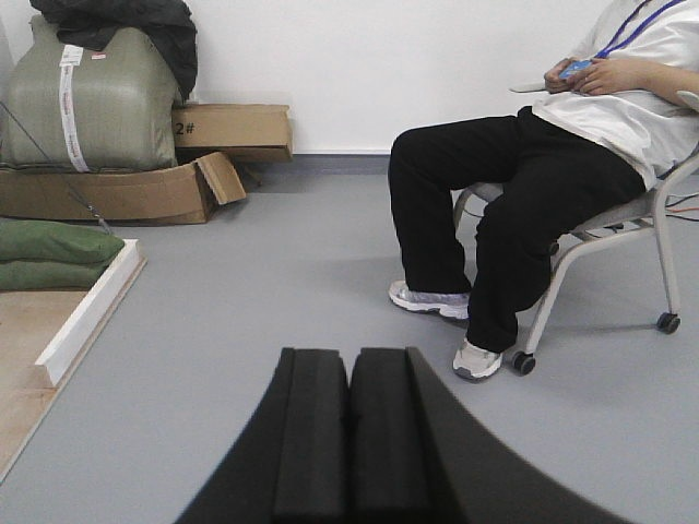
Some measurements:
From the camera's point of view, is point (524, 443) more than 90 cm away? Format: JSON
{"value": true}
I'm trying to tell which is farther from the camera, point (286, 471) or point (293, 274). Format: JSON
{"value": "point (293, 274)"}
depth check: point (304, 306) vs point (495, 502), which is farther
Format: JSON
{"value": "point (304, 306)"}
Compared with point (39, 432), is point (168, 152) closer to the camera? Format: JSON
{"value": false}
